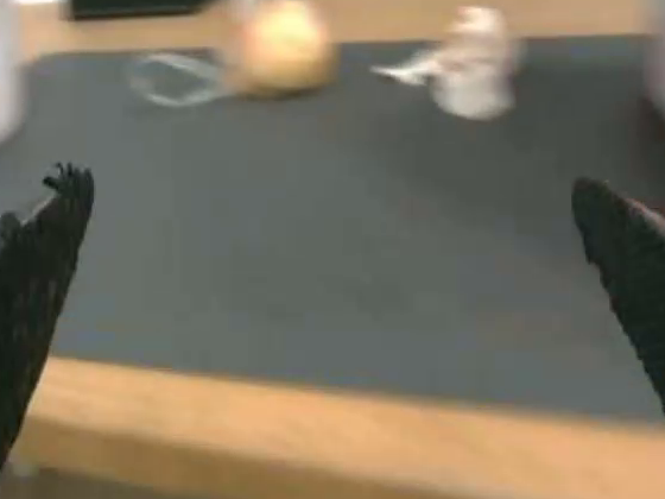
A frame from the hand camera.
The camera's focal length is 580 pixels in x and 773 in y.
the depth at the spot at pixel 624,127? The range from the camera to the spot at pixel 624,127 is 0.407 m.
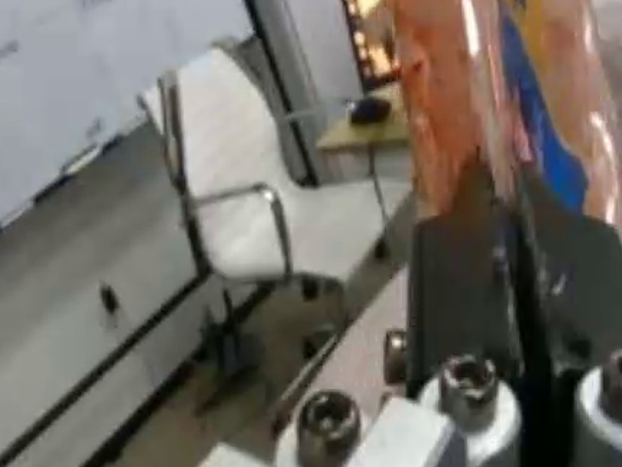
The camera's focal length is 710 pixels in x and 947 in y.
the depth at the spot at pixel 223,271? The range from the camera to the spot at pixel 223,271 is 2.294 m.
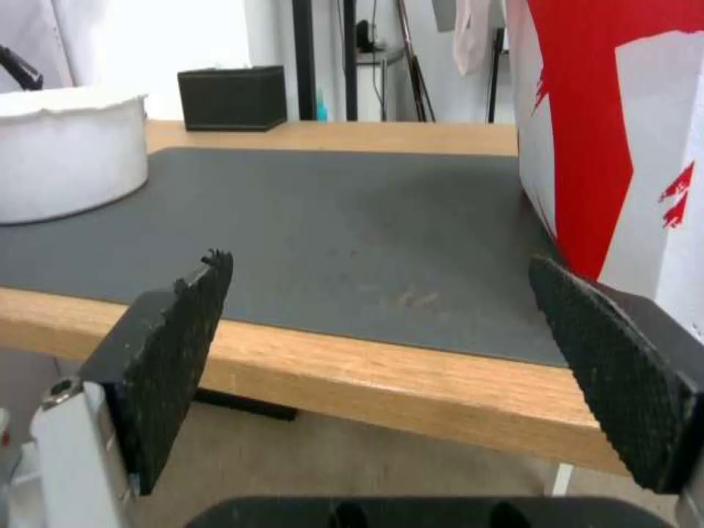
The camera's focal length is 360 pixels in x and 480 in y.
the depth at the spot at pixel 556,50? The range from the camera to the spot at pixel 556,50 is 0.228 m.
